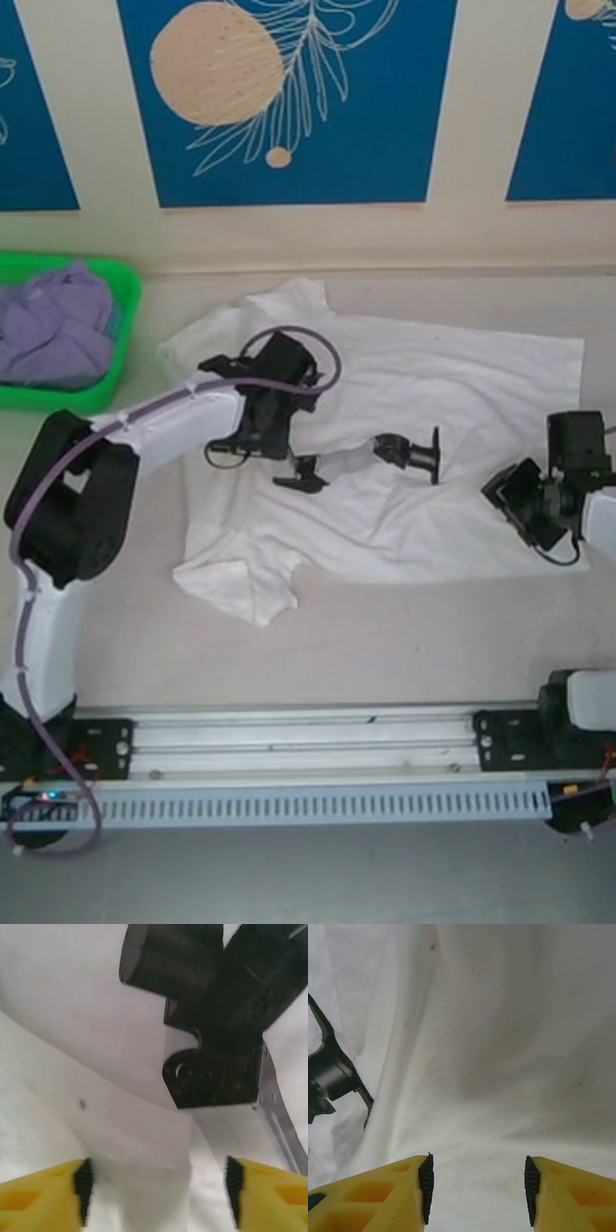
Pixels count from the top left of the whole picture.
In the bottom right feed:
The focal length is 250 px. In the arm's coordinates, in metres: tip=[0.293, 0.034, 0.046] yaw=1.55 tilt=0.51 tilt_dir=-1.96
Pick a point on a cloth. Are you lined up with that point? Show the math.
Cloth: at (529, 1052)
Where the gripper would land: (512, 1129)
Offset right in the image ≈ 0.006 m
Offset up in the image ≈ 0.039 m
Image right, in the arm's axes = (cos(yaw), sin(yaw)) = (cos(1.55), sin(1.55)) = (0.021, 1.000)
Image up, in the arm's axes = (-sin(yaw), cos(yaw)) = (-1.000, 0.021)
Move = offset right × image right + offset up × image up = 0.006 × (0.021, 1.000) + 0.039 × (-1.000, 0.021) = (-0.039, 0.007) m
New position = tip + move = (0.293, 0.034) + (-0.039, 0.007) = (0.254, 0.041) m
Length of the move = √((-0.039)² + 0.007²) = 0.040 m
Lined up (within 0.02 m)? 0.040 ≥ 0.02, so no
